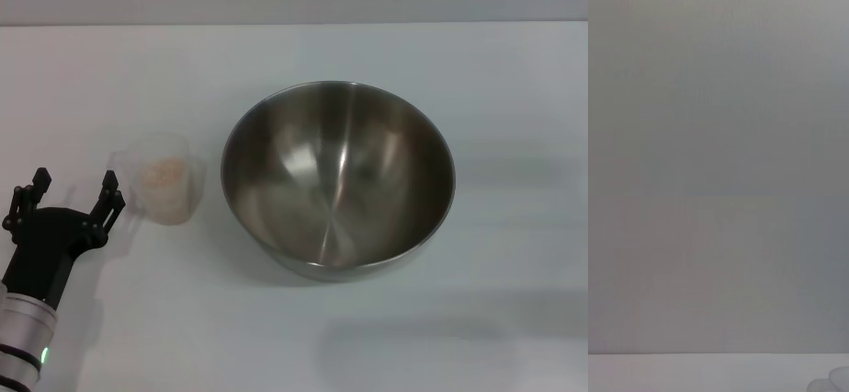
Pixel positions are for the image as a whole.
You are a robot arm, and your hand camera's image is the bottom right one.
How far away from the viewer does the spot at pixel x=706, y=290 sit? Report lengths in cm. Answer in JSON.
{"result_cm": 47.3}
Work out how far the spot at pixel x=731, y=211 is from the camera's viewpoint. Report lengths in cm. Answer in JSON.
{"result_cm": 45.2}
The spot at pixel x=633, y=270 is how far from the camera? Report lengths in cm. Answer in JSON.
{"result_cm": 47.0}
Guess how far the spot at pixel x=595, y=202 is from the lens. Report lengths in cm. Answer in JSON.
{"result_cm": 45.3}
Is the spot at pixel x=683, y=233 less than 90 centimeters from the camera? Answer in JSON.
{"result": true}
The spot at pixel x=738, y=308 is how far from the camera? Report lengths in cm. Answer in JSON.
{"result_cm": 47.8}
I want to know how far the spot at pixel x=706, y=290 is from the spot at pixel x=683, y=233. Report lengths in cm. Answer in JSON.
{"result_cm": 11.3}
